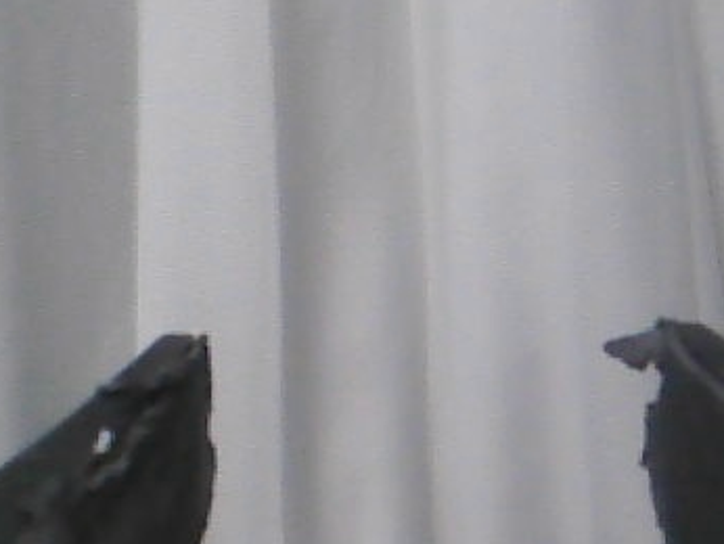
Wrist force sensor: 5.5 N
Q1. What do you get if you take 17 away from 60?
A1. Taking 17 away from 60 leaves 43.

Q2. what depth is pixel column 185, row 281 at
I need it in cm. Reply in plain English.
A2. Estimated at 66.0 centimeters.

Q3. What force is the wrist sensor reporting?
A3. The wrist sensor is reporting 5.5 N.

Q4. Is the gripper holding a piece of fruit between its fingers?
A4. No, there is nothing between the fingers.

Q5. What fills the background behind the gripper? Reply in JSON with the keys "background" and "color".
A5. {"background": "hanging fabric with vertical folds", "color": "pale grey-white"}

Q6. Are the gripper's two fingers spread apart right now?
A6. Yes, they're apart.

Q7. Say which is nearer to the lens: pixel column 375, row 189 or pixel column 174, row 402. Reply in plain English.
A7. Should be pixel column 174, row 402.

